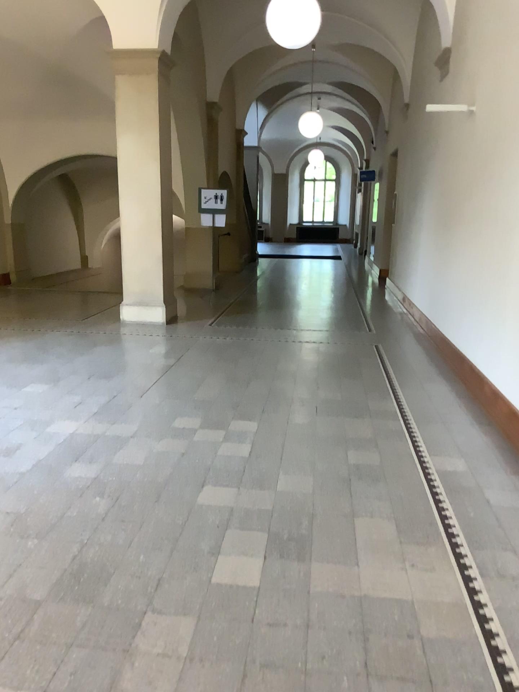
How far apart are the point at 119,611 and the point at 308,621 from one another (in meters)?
0.70

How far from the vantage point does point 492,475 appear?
11.0 ft

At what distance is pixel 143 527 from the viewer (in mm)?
2709

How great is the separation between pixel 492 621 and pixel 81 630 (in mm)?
1496

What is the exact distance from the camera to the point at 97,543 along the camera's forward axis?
2.57 m

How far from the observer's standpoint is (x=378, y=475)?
3.32m

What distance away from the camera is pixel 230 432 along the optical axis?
391cm

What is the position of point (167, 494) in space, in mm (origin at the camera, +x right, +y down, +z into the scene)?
(-477, 822, 3020)

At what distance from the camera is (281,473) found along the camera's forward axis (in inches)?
131

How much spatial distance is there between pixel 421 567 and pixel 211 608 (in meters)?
0.93

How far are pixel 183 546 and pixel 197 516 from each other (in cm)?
26

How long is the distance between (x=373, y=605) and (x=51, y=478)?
1.88 m

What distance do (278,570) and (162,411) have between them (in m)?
2.06

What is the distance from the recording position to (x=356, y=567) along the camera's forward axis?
8.05 ft

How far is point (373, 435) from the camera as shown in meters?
3.94

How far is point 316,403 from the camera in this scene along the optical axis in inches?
180

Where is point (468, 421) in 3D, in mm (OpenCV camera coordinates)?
(1544, 615, 4238)

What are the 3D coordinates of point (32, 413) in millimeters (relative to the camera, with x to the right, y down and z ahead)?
(-1640, 546, 4168)
